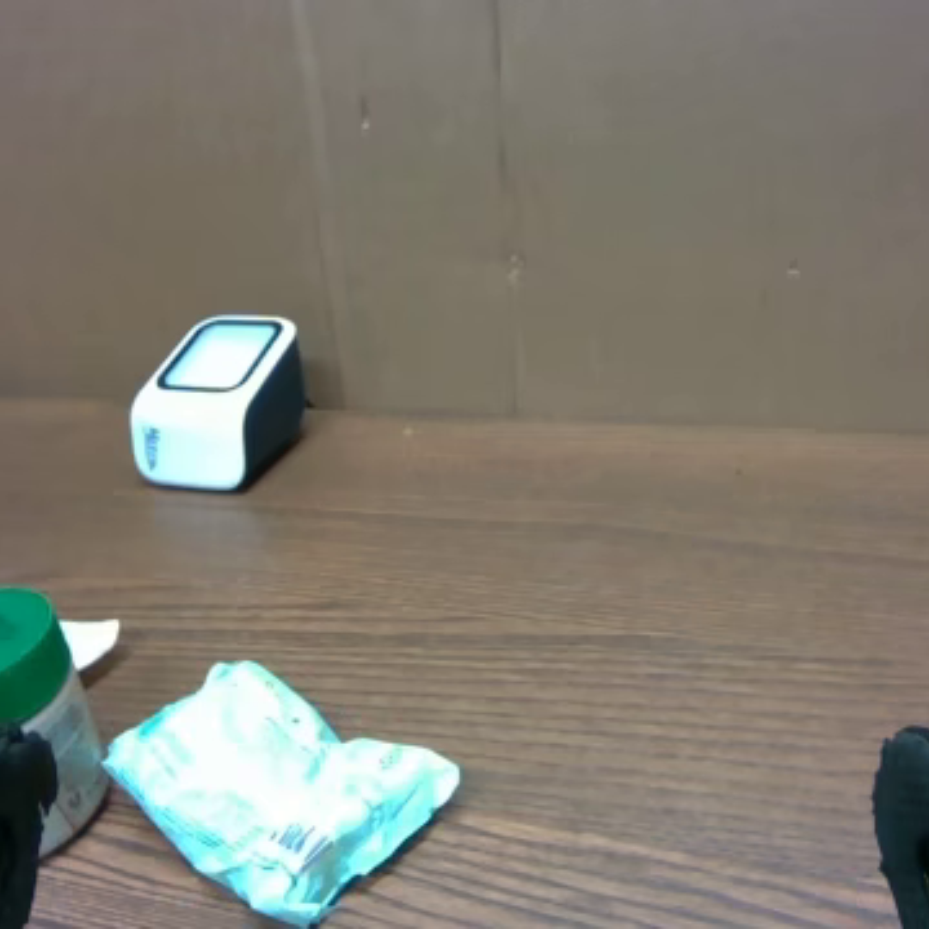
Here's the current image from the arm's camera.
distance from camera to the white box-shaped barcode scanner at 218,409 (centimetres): 55
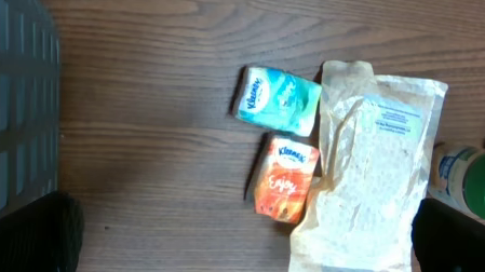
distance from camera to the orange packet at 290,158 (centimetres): 34
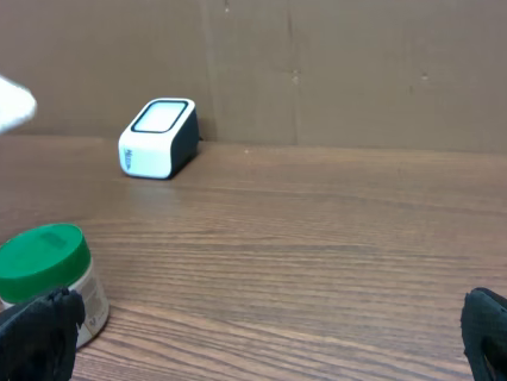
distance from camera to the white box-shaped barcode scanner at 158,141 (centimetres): 55
